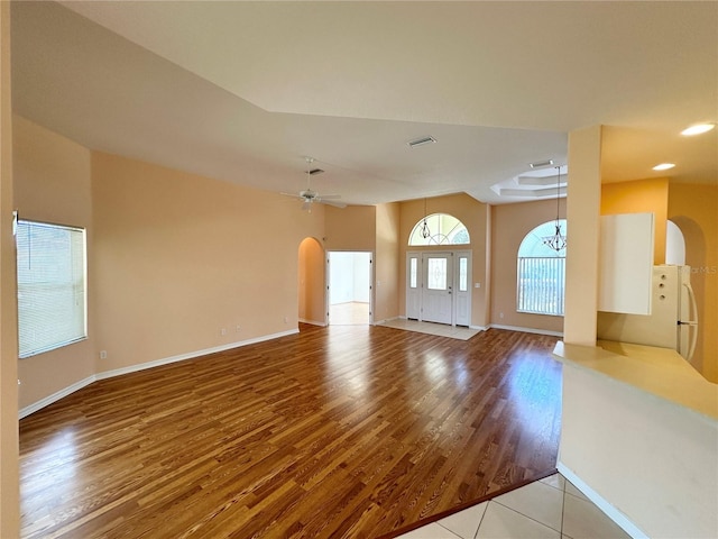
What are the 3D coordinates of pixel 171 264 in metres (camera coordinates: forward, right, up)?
(4.79, -3.16, 0.08)

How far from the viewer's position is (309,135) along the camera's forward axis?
10.6 feet

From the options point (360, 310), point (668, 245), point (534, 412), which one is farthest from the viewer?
point (360, 310)

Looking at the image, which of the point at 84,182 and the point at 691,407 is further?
the point at 84,182

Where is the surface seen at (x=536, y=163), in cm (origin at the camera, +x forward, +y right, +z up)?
(407, 254, 152)

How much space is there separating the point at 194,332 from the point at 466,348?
5184mm

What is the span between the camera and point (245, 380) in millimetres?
4148

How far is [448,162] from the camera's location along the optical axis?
4.08 m

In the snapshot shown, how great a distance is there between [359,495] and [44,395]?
389cm

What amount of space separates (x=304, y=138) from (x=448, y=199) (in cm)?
541

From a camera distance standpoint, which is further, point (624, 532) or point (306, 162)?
point (306, 162)

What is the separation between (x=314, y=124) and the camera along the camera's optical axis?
294 centimetres

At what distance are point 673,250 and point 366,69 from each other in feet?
24.9

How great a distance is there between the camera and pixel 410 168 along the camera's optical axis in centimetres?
441

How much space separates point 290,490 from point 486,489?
4.88 feet

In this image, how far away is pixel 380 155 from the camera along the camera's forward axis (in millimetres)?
3838

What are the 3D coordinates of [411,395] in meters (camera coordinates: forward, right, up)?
(3.69, 0.68, -1.63)

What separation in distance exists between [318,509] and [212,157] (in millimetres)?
4285

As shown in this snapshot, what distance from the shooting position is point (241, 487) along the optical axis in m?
2.16

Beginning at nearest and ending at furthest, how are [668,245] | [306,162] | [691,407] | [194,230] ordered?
[691,407] → [306,162] → [194,230] → [668,245]

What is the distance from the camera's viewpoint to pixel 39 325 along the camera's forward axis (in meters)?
3.31

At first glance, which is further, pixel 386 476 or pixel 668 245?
pixel 668 245

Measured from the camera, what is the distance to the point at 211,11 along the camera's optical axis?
1.30 metres
